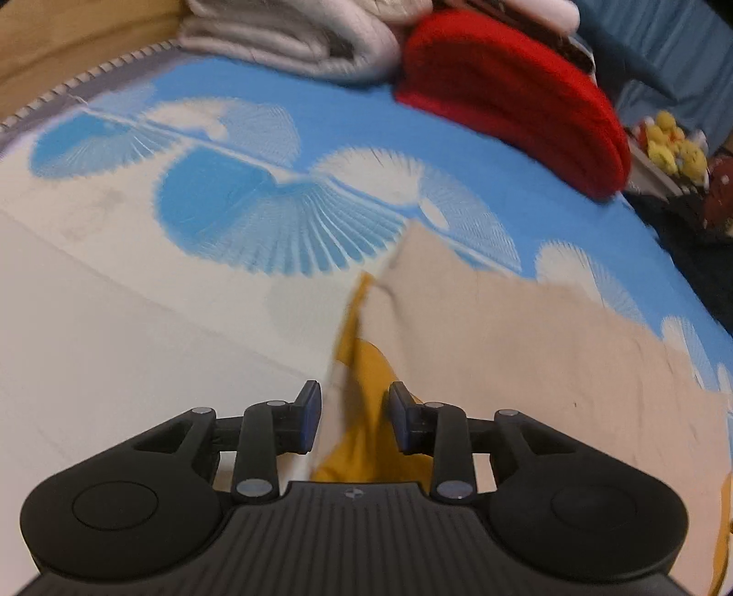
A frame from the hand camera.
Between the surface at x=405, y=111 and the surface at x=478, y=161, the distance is 18.4 cm.
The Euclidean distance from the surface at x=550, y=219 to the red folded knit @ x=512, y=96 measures 27.2 cm.
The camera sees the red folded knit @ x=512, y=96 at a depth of 53.0 cm.
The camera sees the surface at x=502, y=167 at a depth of 55.9 cm.
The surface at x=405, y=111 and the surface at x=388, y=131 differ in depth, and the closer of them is the surface at x=388, y=131.
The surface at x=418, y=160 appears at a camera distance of 48.1 cm.
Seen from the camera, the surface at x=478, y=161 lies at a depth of 53.9 cm.
